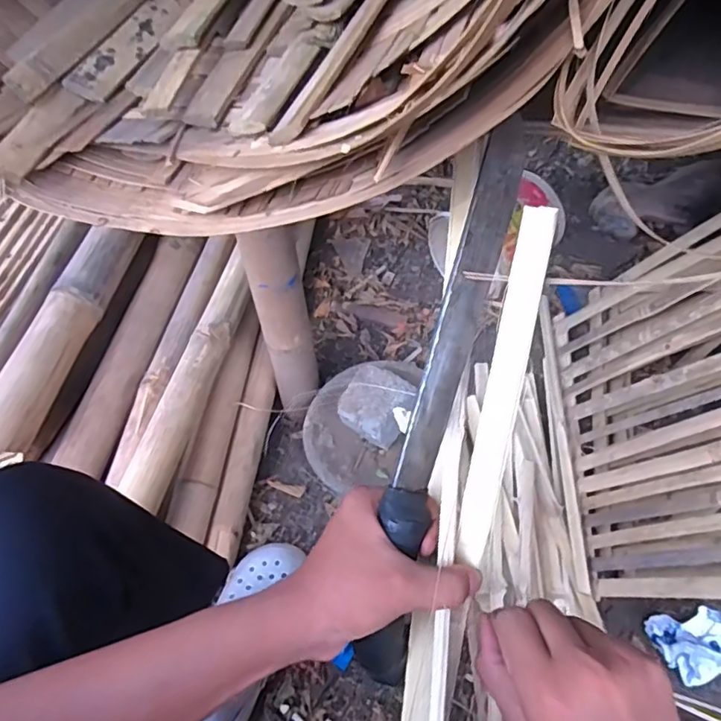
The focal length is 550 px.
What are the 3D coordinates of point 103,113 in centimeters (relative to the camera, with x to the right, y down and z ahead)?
(-17.9, -17.2, 38.6)

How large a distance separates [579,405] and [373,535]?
65.2cm

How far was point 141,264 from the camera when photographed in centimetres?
96.1

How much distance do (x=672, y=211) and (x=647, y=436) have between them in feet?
1.59

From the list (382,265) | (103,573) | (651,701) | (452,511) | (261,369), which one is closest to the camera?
(651,701)

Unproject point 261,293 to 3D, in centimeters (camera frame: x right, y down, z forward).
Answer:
(-13.1, -8.8, 73.2)

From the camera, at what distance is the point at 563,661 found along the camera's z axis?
0.28 m

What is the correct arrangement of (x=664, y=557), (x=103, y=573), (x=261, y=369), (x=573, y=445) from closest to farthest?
1. (x=103, y=573)
2. (x=664, y=557)
3. (x=573, y=445)
4. (x=261, y=369)

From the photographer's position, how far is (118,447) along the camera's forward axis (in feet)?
2.69

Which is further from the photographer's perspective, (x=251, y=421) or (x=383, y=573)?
(x=251, y=421)

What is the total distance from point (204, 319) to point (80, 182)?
1.686ft

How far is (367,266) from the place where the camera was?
1.16m

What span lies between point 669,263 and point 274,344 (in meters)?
0.62

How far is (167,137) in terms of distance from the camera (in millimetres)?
357

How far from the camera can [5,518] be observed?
1.293 ft

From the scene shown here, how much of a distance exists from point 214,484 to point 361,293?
0.48 metres

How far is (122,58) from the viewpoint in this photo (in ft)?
1.36

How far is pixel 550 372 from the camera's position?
94.8 centimetres

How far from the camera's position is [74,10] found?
42.2 cm

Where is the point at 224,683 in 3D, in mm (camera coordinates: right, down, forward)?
(-77, 183, 314)

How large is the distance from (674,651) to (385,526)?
22.63 inches

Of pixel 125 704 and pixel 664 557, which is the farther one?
pixel 664 557

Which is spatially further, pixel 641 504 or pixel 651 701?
pixel 641 504
